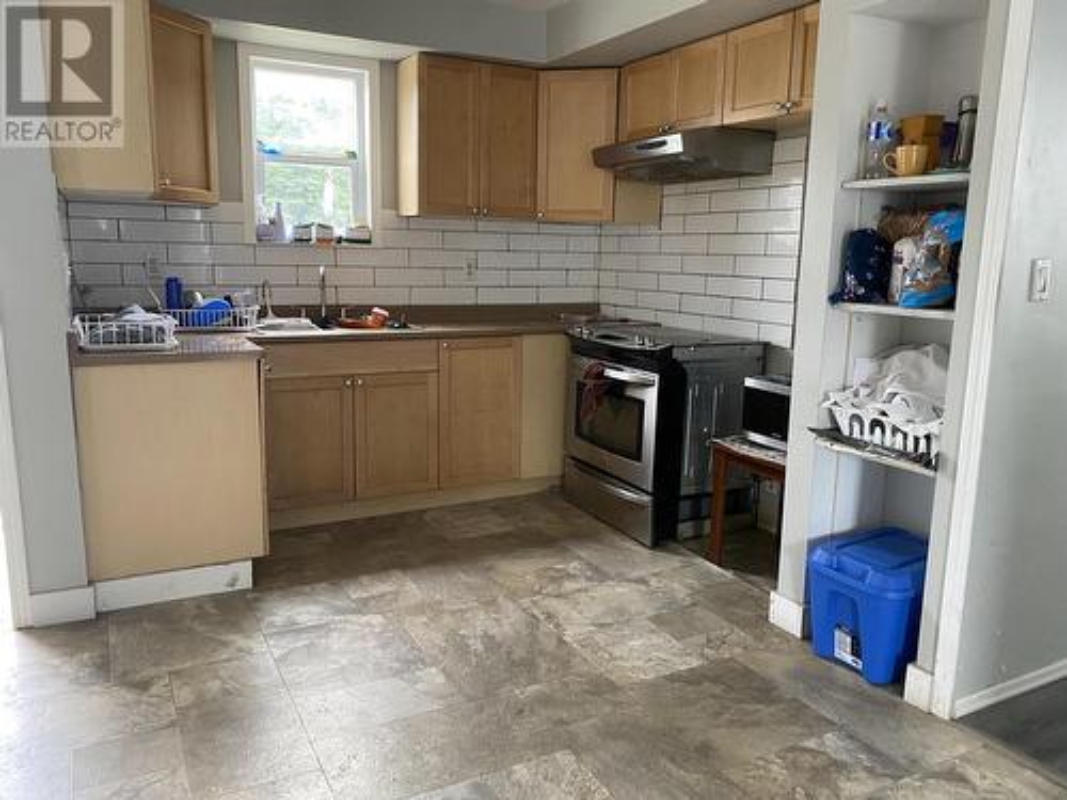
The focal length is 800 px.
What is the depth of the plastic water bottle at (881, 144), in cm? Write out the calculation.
Endpoints: (881, 101), (877, 177)
Physical span ≈ 23.4 cm
Span in pixels = √((881 − 877)² + (177 − 101)²) = 76 px
Distance = focal length × physical span ÷ span in pixels = 800 × 23.4 ÷ 76 = 246.3 cm
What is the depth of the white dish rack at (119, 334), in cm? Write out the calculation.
Endpoints: (73, 332), (176, 332)
Physical span ≈ 35.7 cm
Span in pixels = 176 − 73 = 103 px
Distance = focal length × physical span ÷ span in pixels = 800 × 35.7 ÷ 103 = 277.3 cm
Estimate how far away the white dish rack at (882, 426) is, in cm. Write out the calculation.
Endpoints: (830, 420), (939, 440)
Physical span ≈ 33.6 cm
Span in pixels = √((939 − 830)² + (440 − 420)²) = 111 px
Distance = focal length × physical span ÷ span in pixels = 800 × 33.6 ÷ 111 = 242.2 cm
